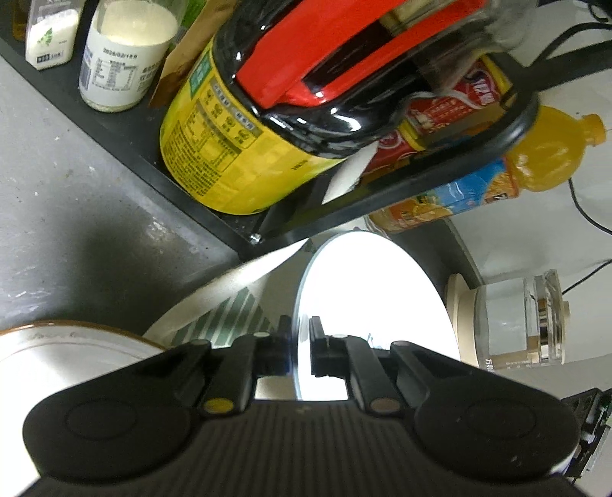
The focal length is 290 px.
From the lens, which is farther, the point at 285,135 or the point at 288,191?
the point at 288,191

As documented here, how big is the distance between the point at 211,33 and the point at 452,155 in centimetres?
14.3

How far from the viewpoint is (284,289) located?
0.21m

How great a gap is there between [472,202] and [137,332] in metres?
0.29

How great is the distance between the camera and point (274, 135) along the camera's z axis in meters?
0.10

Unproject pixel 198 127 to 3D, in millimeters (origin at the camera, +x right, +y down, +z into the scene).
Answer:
(-47, -58, 114)

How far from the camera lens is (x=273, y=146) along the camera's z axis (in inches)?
4.35

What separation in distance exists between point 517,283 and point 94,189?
495 millimetres

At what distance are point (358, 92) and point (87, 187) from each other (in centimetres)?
15.9

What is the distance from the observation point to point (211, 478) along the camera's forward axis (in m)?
0.04

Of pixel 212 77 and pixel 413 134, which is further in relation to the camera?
pixel 413 134

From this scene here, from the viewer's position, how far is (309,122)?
0.11m

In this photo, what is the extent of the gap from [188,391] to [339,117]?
4.44 inches

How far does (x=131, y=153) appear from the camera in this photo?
139 millimetres

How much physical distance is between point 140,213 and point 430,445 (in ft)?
0.59

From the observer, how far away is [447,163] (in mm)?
87

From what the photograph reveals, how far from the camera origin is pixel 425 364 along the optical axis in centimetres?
8.1

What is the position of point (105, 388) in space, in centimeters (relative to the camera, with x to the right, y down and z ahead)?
(-5.3, 3.6, 5.6)

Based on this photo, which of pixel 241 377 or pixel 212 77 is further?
pixel 212 77

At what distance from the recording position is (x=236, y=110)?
0.10 m

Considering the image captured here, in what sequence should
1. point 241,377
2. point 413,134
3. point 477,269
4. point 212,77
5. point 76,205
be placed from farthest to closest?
1. point 477,269
2. point 413,134
3. point 76,205
4. point 212,77
5. point 241,377

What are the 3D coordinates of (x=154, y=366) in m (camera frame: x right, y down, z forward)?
(-0.046, 0.035, 0.075)

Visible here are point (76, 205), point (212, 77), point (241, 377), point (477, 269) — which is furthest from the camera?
point (477, 269)
